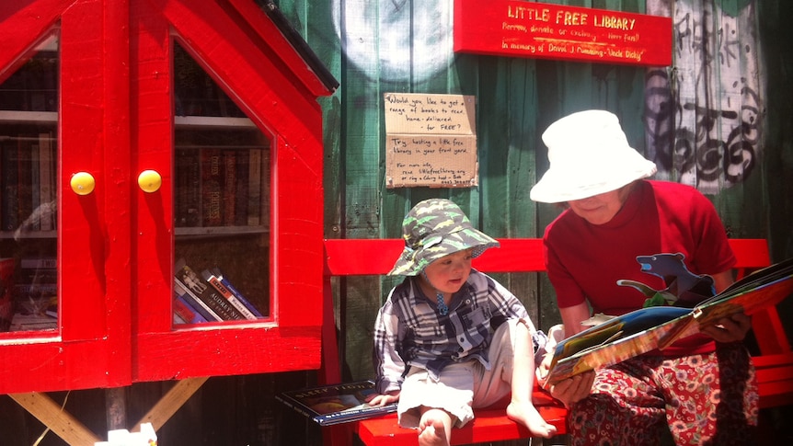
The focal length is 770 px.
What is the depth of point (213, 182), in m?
2.229
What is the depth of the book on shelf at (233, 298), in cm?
226.0
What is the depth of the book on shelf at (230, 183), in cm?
224.0
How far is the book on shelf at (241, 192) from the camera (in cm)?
225.4
